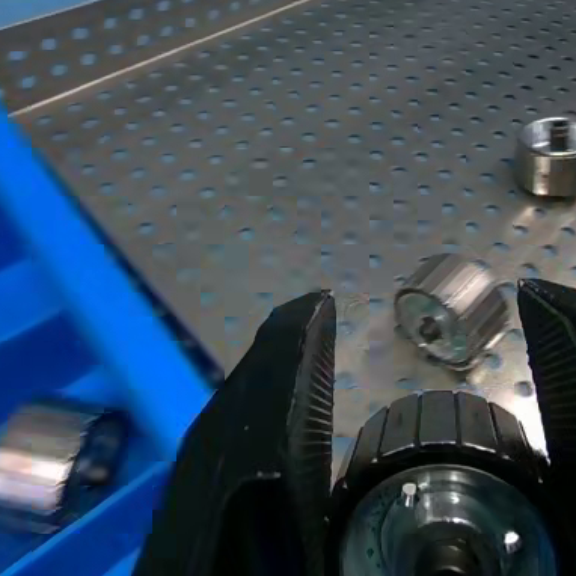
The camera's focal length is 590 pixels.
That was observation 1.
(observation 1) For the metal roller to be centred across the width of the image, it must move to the left.
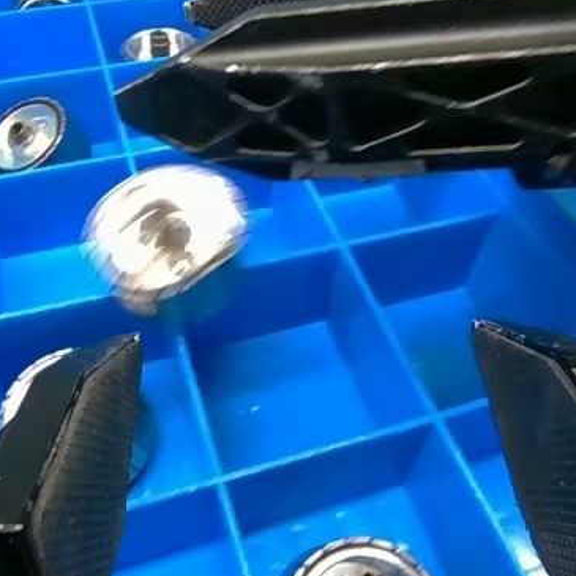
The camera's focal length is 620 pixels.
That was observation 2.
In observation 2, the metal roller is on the left.
